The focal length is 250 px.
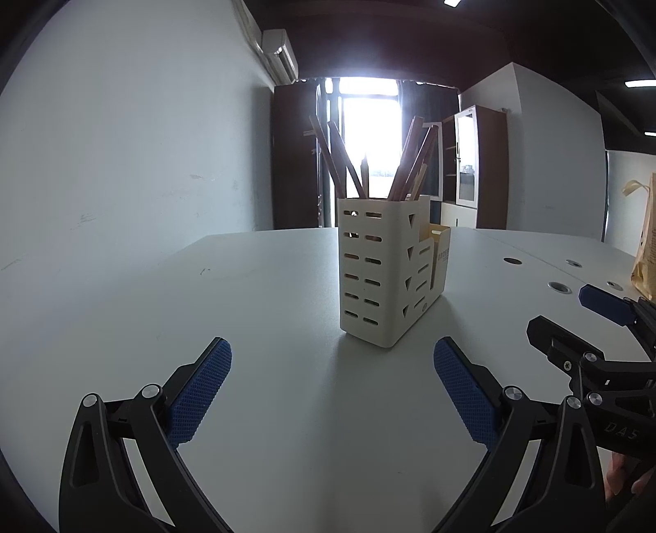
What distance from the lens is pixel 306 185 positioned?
7.734 ft

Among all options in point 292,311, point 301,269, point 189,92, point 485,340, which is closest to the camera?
point 485,340

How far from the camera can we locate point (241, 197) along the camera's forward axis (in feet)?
5.236

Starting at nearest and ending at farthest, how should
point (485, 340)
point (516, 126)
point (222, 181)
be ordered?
point (485, 340) → point (222, 181) → point (516, 126)

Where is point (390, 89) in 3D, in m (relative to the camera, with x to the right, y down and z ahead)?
(0.849, -2.602, 2.861)

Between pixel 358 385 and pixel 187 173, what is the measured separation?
3.592 ft

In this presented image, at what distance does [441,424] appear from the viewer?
7.26 inches

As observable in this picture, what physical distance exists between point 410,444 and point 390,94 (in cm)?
388.7

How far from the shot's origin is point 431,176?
305.5 cm

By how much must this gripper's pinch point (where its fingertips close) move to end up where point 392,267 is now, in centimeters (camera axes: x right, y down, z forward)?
(6.2, -3.7, 12.0)

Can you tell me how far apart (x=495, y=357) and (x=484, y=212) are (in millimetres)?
2468

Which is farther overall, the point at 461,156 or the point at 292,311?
the point at 461,156

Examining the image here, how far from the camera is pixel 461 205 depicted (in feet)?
8.183

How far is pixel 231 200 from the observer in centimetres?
144.8

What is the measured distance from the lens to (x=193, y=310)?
1.305ft

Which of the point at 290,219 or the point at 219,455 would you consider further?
the point at 290,219

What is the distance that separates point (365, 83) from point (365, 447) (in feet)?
12.915

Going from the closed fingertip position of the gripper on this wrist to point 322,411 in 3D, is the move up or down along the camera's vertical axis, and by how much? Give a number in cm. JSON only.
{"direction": "down", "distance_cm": 10.0}

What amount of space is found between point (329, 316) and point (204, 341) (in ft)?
0.631

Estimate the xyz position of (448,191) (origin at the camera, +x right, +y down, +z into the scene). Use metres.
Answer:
(1.472, -0.991, 2.831)

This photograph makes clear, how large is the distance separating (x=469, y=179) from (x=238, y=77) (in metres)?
2.369

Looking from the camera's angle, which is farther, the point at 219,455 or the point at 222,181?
the point at 222,181

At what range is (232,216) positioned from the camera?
4.831 feet

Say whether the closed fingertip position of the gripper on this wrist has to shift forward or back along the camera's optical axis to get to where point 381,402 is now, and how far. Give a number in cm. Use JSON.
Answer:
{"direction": "forward", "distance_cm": 9.0}

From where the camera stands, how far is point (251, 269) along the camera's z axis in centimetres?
59.7

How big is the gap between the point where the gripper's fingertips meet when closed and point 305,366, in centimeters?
16.9

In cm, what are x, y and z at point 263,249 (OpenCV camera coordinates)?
(-21.4, -6.3, 76.9)
